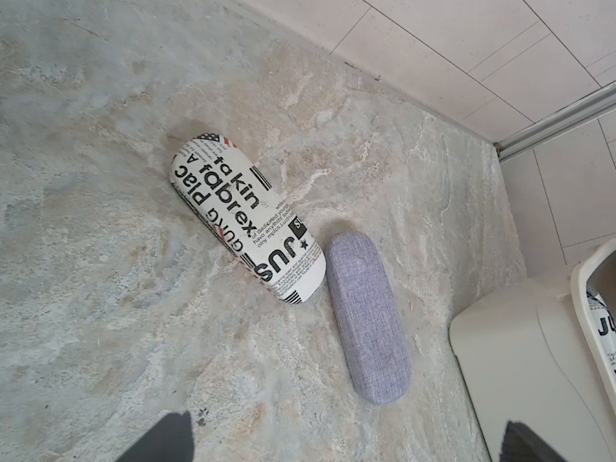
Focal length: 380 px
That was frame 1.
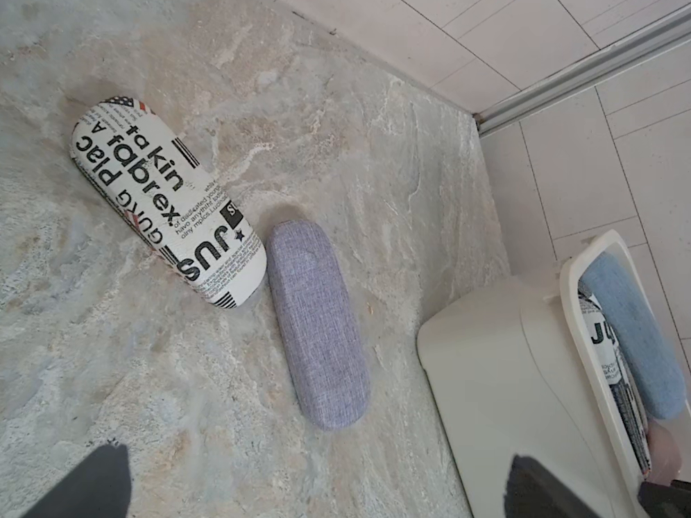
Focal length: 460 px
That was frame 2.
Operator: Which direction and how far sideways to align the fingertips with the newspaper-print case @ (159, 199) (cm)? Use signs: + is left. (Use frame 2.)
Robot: +10.6
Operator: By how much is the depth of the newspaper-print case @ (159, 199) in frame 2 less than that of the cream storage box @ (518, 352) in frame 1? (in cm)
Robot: 9.6
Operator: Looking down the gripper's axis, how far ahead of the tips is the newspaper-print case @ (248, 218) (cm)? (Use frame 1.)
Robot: 20.9
